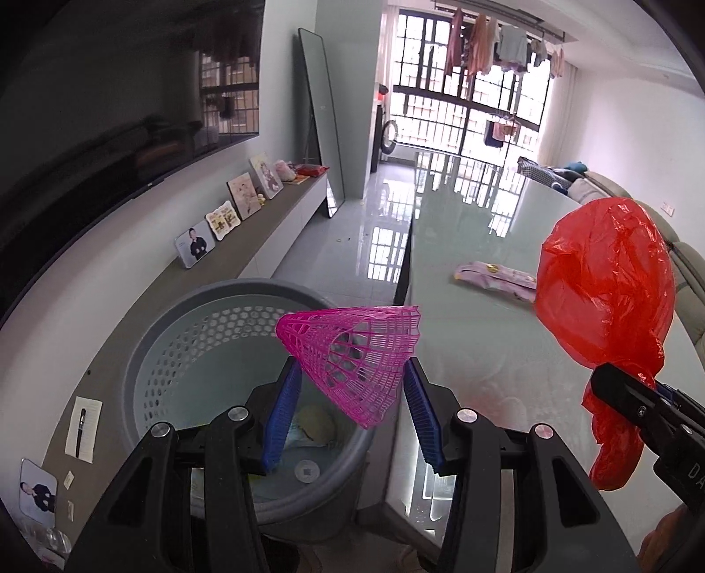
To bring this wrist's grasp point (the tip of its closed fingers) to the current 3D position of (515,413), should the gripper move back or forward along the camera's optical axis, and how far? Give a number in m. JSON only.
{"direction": "forward", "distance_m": 0.052}

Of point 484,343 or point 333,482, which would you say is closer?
point 333,482

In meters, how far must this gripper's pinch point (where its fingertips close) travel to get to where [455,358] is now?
0.133

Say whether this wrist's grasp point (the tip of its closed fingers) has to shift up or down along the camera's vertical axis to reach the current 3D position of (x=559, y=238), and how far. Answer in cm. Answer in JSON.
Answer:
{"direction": "up", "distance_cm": 6.9}

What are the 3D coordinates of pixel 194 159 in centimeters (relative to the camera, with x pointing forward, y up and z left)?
(73.5, 46.7, 55.4)

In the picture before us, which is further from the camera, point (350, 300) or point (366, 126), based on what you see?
point (366, 126)

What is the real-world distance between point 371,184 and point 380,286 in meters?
1.650

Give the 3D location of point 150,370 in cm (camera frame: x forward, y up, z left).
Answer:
(23.3, -8.6, 23.0)

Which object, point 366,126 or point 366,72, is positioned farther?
point 366,126

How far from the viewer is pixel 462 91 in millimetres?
2719

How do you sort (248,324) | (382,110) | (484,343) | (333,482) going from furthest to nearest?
(382,110), (248,324), (484,343), (333,482)

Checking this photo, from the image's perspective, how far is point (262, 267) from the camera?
1.027 meters

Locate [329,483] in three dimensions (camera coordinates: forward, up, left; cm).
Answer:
(16.0, -13.6, 1.7)

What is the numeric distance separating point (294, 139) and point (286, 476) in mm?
1995

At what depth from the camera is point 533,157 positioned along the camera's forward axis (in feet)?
9.586

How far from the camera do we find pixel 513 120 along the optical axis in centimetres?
238.0

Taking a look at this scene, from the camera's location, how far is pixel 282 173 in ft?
4.603

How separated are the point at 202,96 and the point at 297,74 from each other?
1.167 meters

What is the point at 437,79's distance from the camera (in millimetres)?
2691

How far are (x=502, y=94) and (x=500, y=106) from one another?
0.209 m

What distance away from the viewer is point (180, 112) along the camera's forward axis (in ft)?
1.897

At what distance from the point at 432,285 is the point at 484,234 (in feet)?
0.659

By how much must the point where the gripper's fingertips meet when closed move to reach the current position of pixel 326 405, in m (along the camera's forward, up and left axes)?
(0.239, -0.127, 0.040)

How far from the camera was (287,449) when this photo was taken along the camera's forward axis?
38.1 centimetres

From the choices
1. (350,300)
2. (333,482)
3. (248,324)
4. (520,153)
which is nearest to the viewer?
(333,482)

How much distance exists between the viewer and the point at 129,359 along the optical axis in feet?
0.665

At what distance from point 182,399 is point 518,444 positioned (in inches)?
14.34
